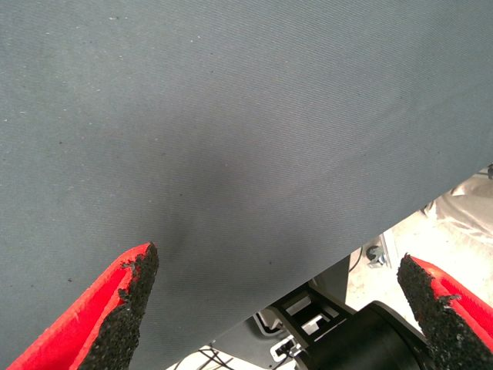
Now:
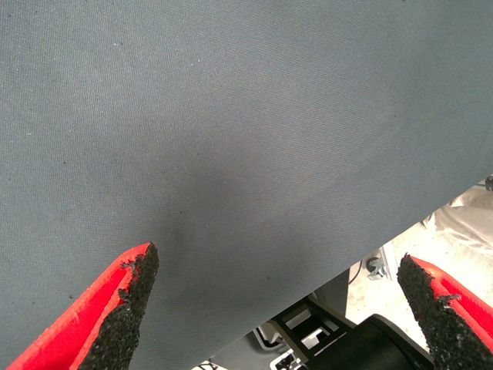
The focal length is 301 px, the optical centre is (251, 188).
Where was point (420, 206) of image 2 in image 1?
[425, 191]
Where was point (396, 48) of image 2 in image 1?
[404, 27]
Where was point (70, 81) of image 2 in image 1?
[64, 57]
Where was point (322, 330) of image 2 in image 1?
[322, 316]
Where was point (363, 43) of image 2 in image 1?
[369, 20]
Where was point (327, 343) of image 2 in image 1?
[327, 329]
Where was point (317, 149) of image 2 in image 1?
[321, 131]
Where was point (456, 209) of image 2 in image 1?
[457, 197]
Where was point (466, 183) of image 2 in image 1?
[472, 168]
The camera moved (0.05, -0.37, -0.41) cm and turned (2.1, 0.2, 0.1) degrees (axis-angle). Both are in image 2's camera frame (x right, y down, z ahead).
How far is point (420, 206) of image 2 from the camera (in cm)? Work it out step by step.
Same point in image 1: (425, 191)
Lens distortion: small
Without the rotation = (425, 191) rotated by (-2.1, -0.2, -0.1) degrees = (424, 202)
Parallax in x = 424 − 420 = 4 px, too small to triangulate
Estimated depth ≈ 23.0 cm
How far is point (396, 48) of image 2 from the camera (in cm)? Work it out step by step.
Same point in image 1: (404, 27)
Lens distortion: small
Without the rotation = (404, 27) rotated by (-2.1, -0.2, -0.1) degrees = (400, 41)
Parallax in y = 41 − 48 = -7 px, too small to triangulate
Estimated depth ≈ 20.1 cm
